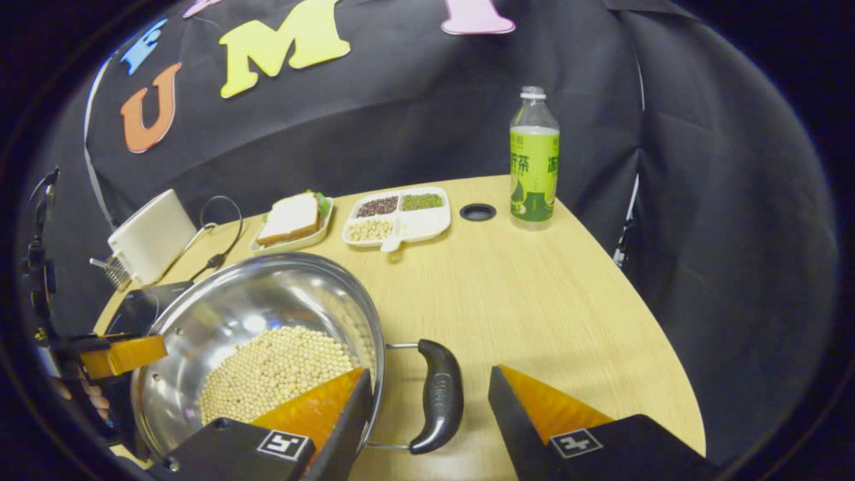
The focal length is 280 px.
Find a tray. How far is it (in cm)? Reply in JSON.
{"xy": [421, 224], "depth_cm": 37.6}
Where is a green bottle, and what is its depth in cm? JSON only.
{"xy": [536, 132], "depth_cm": 26.0}
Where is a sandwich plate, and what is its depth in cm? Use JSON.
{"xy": [319, 235], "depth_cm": 40.7}
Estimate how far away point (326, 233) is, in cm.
43.0
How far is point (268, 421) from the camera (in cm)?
8.0
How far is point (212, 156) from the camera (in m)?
0.517
